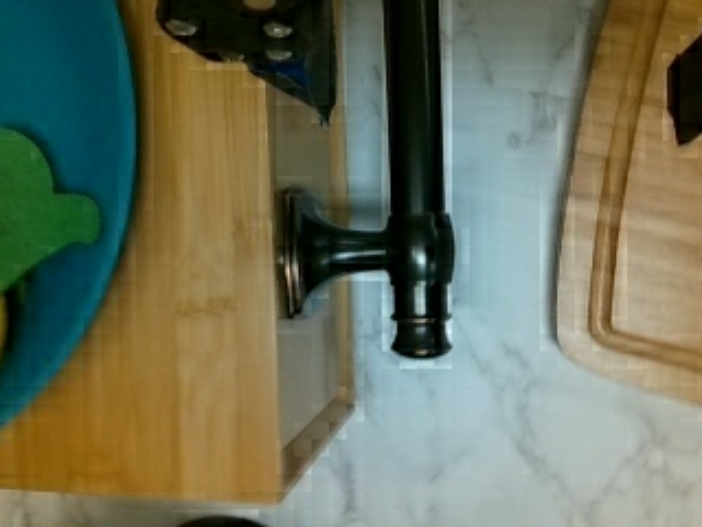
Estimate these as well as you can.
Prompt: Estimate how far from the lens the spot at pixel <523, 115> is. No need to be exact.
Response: approx. 336 mm

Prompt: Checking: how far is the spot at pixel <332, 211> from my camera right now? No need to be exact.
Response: approx. 331 mm

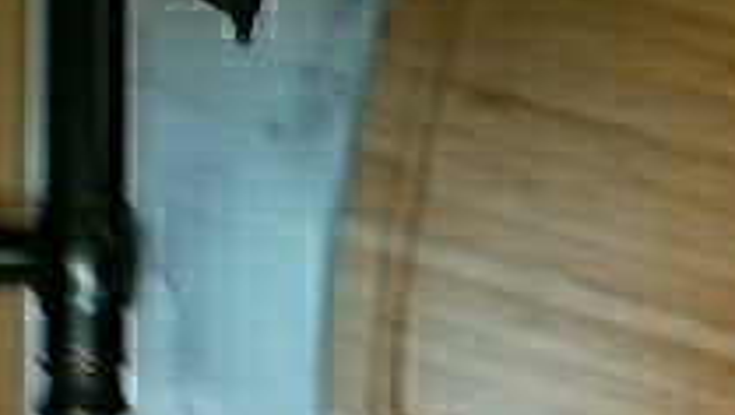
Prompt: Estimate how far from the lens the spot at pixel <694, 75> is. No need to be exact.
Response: approx. 348 mm

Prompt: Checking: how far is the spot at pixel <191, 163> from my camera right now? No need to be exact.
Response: approx. 366 mm

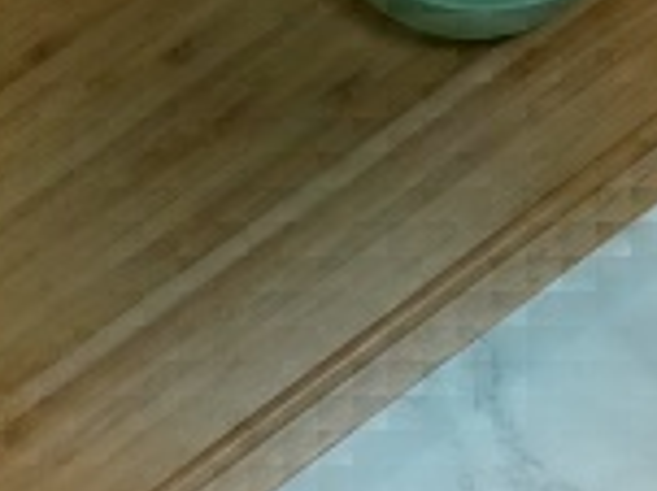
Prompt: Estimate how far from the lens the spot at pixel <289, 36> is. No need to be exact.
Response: approx. 464 mm

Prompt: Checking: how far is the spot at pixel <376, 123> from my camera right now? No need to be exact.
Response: approx. 461 mm

